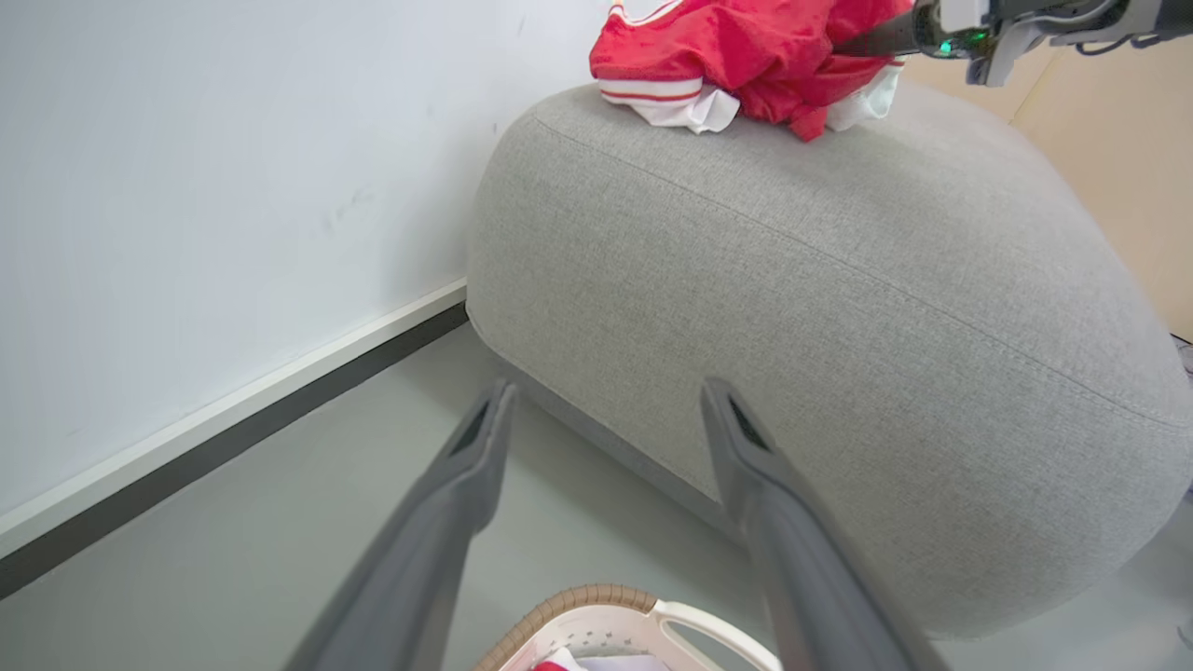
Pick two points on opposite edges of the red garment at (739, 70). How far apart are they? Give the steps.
Actual size: about 20.8 cm
Endpoints: (591, 70), (879, 70)
Size in pixels = 879 - 591 = 288 px
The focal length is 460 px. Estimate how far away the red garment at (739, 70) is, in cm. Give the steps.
Distance from the camera = focal length * actual size / size in pixels = 460 * 20.8 / 288 = 33.2 cm
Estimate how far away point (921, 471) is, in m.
0.279
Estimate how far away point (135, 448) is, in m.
0.352
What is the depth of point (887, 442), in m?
0.282
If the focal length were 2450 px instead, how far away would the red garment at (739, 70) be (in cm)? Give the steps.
Distance from the camera = focal length * actual size / size in pixels = 2450 * 20.8 / 288 = 176.9 cm
